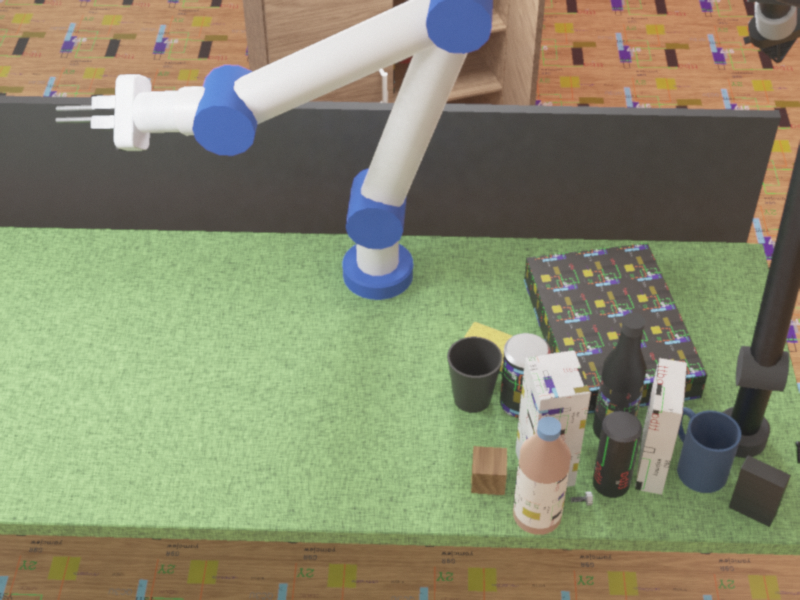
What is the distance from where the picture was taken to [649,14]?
3.983 metres

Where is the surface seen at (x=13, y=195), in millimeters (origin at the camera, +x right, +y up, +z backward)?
(-689, 186, -2245)

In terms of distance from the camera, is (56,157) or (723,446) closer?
(723,446)

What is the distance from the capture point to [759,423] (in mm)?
1781

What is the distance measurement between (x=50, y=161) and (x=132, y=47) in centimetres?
176.7

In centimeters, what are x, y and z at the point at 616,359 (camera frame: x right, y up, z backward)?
(29.6, -8.1, -172.2)

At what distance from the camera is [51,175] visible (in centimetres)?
220.9

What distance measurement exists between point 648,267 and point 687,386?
0.765ft

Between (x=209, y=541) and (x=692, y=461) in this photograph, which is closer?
(x=692, y=461)

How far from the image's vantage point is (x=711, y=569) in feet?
8.419

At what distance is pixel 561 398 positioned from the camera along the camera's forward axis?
5.341 ft

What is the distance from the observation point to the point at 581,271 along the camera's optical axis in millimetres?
2000

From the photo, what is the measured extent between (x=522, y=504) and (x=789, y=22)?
0.769 metres

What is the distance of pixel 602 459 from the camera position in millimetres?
1713

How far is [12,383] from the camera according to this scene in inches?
75.15

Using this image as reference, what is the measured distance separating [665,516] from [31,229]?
115.6cm
